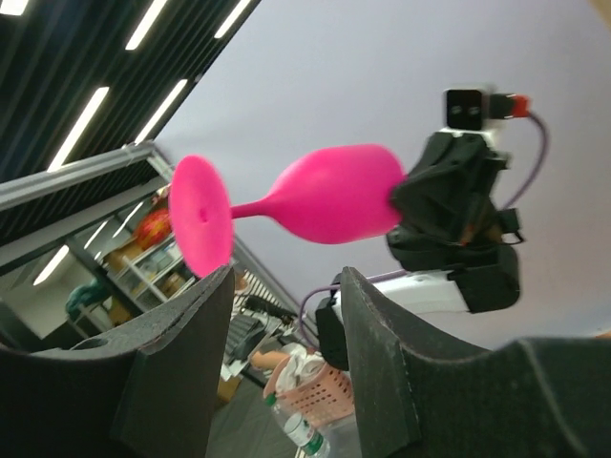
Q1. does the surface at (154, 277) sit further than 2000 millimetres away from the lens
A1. Yes.

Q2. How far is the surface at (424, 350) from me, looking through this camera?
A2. 68 millimetres.

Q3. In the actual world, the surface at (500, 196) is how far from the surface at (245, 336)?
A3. 694 millimetres.

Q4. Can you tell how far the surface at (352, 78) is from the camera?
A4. 733 millimetres.

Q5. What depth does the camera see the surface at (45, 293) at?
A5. 3911 millimetres.

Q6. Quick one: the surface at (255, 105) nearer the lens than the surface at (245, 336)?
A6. Yes.

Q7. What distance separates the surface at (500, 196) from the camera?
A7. 744 millimetres.

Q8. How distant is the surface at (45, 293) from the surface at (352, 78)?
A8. 4379 millimetres.

